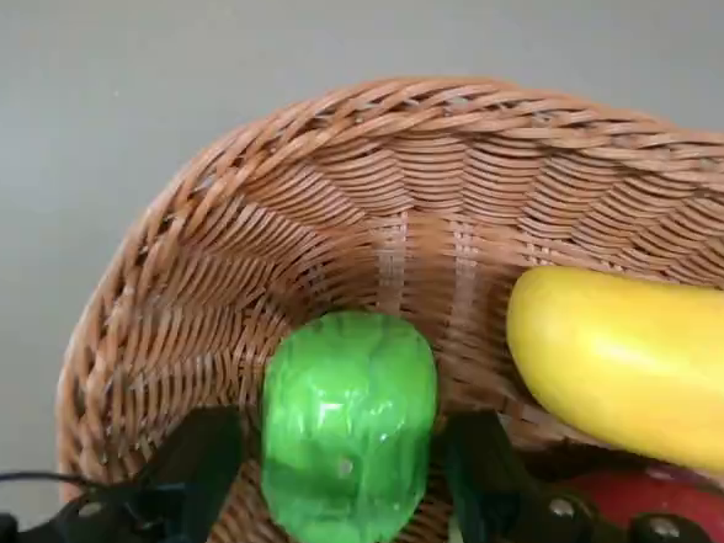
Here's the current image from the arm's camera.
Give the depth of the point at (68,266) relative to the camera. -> 8.7 in
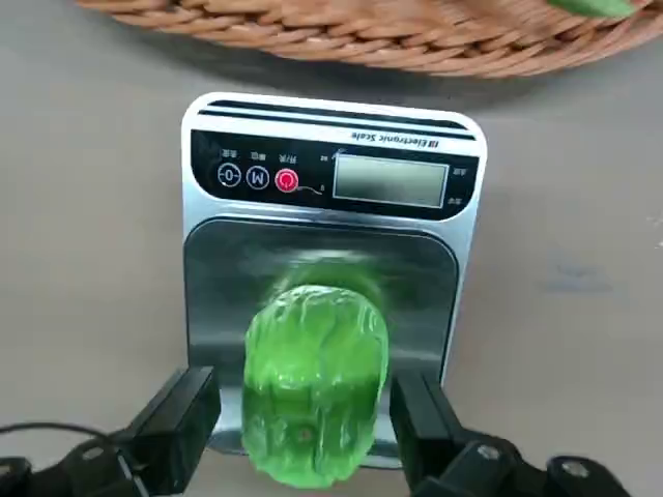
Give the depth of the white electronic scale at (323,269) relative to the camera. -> 8.0 in
